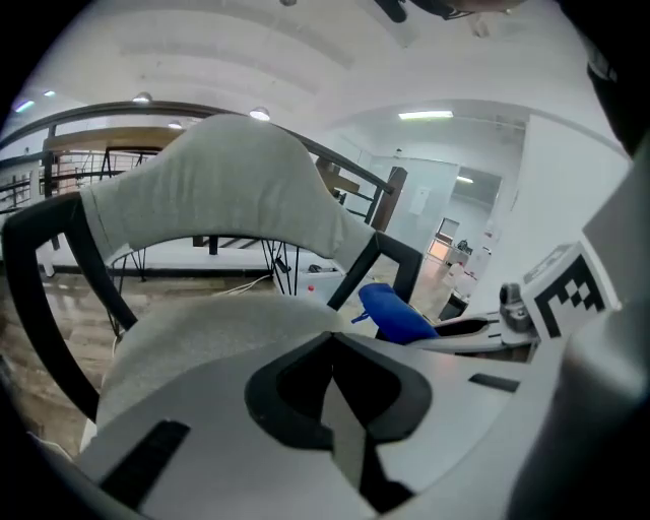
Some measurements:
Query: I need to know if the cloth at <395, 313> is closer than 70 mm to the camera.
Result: nope
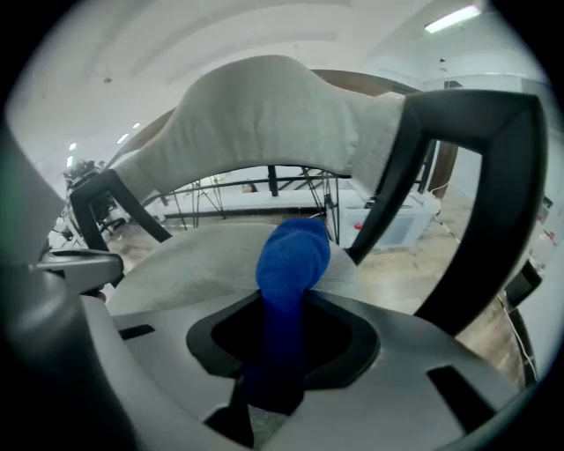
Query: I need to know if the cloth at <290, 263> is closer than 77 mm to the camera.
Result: nope
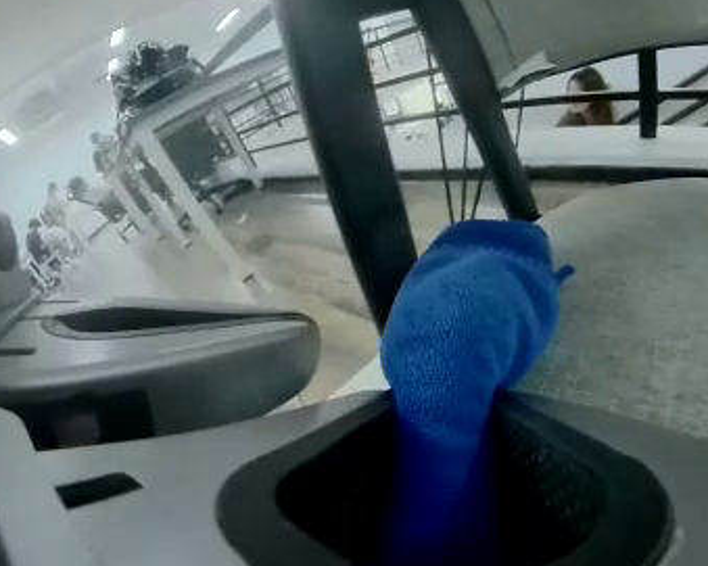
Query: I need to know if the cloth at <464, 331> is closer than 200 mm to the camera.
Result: yep
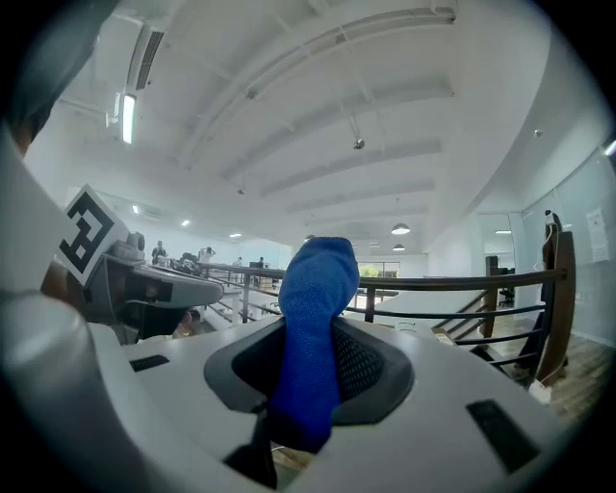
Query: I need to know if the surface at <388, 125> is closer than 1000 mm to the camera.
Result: nope
